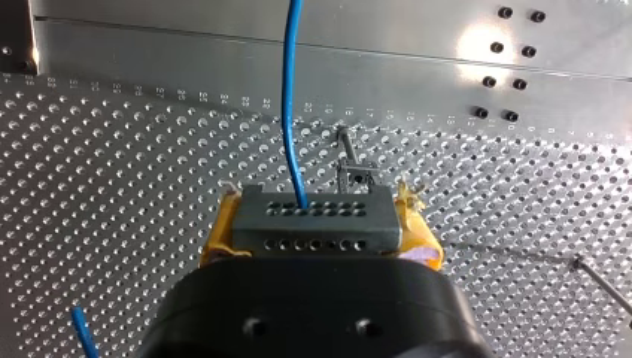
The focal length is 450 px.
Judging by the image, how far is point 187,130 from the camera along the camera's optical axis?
0.434m

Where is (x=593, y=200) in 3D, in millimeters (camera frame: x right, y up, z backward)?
(293, -17, -470)

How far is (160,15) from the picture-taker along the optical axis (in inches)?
15.57

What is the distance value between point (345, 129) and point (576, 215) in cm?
26.6

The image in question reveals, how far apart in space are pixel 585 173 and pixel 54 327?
60.6cm

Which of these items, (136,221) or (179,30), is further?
(136,221)

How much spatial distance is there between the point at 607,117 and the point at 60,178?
1.785 ft

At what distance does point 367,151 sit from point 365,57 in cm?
9.1

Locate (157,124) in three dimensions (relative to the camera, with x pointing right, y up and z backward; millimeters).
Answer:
(-152, 58, -432)

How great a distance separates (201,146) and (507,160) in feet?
1.004

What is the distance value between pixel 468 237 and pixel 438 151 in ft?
0.350

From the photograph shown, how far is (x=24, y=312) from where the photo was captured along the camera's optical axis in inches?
20.21

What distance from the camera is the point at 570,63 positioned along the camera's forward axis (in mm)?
417

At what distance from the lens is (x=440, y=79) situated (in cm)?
42.0

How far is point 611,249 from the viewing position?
492 mm

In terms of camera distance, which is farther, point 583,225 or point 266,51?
point 583,225

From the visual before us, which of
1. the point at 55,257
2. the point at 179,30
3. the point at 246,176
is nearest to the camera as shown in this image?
the point at 179,30

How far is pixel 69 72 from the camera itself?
412 millimetres

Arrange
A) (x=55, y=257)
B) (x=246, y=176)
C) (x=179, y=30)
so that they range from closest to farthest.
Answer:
(x=179, y=30)
(x=246, y=176)
(x=55, y=257)

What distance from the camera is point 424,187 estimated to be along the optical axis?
448 mm

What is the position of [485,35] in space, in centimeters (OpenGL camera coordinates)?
(15.4, 13.5, -40.6)

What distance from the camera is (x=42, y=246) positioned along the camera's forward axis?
0.481 m

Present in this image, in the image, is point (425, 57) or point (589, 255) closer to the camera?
point (425, 57)
